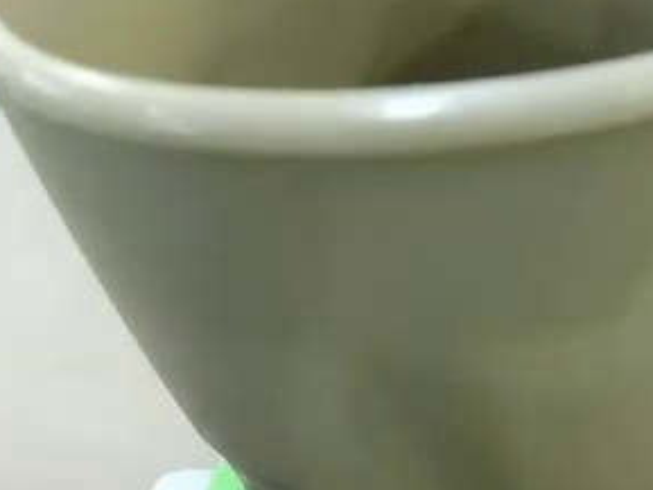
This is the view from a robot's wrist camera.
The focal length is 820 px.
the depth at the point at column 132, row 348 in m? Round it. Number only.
0.32
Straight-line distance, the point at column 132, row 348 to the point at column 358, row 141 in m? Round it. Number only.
0.29
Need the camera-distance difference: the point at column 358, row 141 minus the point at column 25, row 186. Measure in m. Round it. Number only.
-0.37
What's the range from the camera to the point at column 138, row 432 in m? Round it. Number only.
0.29
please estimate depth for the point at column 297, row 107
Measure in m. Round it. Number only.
0.05
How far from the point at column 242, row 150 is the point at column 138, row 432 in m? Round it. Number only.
0.26
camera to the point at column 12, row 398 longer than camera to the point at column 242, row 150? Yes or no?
Yes.
